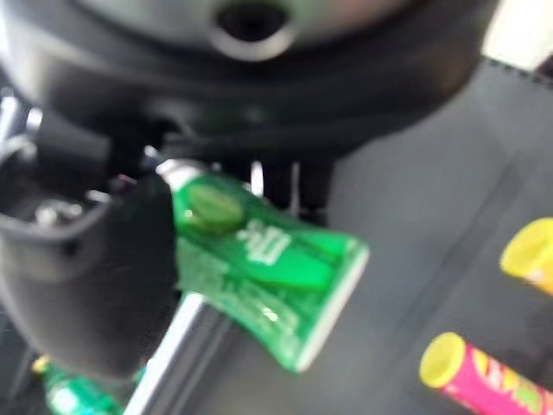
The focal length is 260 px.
Query: When you look at this picture and think about how far things are from the camera, which would you say is nearer, the point at (370, 29) or the point at (179, 299)?
Result: The point at (370, 29).
Query: Depth of the point at (104, 312) from the viewer? Round it.
Result: 7 cm.
Query: Estimate depth: the point at (190, 128). Round it.
Result: 6 cm.
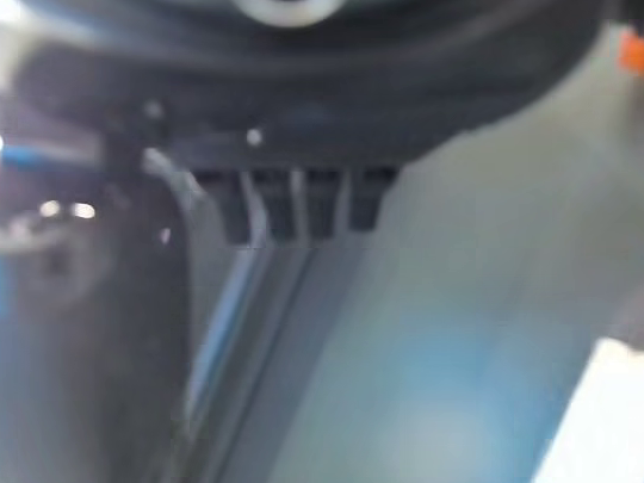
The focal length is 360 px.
Query: When you look at this picture and think about how far things are from the camera, which would you say is nearer, the point at (278, 18) or the point at (377, 173)?
Result: The point at (278, 18).
Query: Depth of the point at (508, 379) from the viewer? Round it.
Result: 23 cm.
Query: Estimate depth: the point at (511, 403). Round it.
Result: 23 cm.
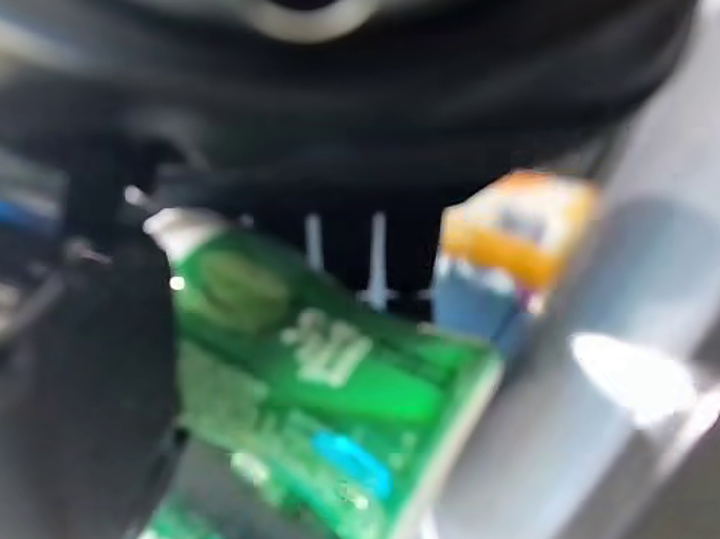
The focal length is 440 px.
Query: When you look at this picture and think about how far things are from the camera, which would you say is nearer, the point at (258, 194) or the point at (659, 233)?
Result: The point at (258, 194).
Query: Depth of the point at (150, 297) from the viewer? Round it.
Result: 7 cm.
Query: Estimate depth: the point at (623, 236). Round it.
Result: 11 cm.
